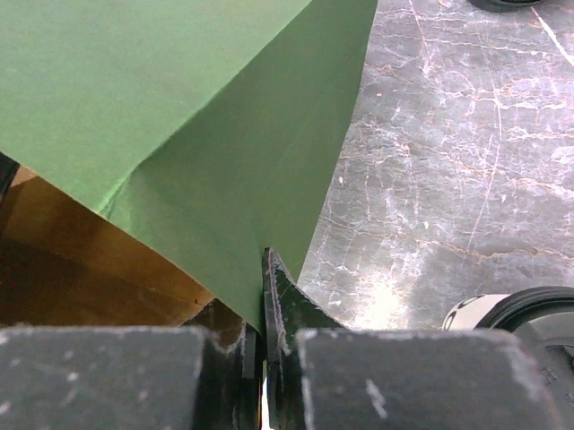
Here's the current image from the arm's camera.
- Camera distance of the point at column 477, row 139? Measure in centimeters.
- roughly 29.9 cm
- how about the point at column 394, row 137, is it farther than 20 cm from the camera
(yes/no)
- yes
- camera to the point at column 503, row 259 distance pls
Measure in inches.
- roughly 11.4 in
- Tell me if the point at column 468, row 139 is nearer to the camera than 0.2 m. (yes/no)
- no
